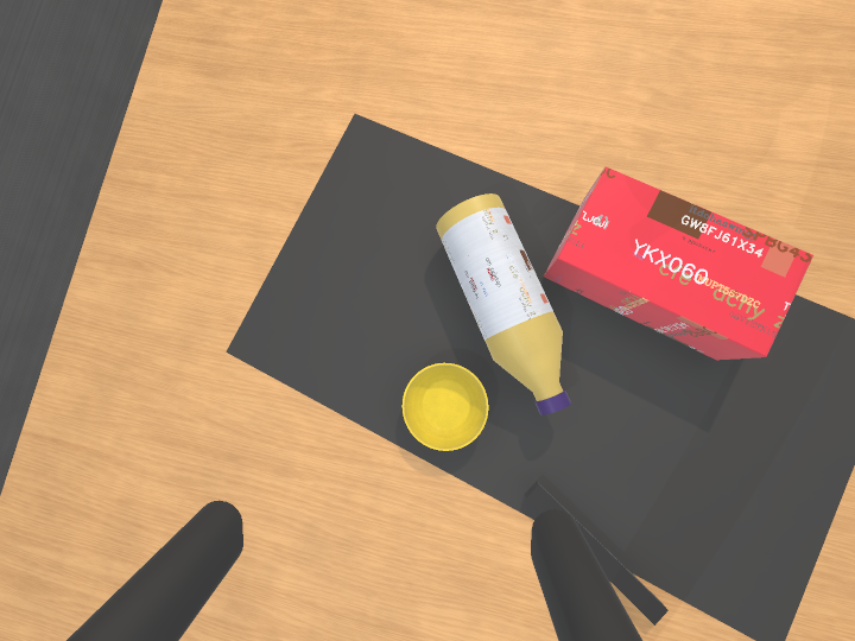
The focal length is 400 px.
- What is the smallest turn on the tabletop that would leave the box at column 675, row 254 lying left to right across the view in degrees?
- ~28°
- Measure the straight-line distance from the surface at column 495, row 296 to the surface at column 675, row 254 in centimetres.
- ~15.8 centimeters
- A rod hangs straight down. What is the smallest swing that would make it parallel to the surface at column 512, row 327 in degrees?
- ~72°
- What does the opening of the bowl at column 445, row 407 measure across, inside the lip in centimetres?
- ~8.0 centimeters
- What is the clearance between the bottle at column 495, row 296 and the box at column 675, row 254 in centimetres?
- ~1.6 centimeters
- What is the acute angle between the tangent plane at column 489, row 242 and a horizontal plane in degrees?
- ~3°
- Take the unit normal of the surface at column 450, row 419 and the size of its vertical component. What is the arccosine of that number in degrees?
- ~0°
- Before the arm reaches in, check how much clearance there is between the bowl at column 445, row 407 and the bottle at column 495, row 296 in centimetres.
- ~2.3 centimeters
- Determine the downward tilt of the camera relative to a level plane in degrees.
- ~80°
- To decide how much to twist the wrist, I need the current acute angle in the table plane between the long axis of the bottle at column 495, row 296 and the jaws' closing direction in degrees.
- ~67°
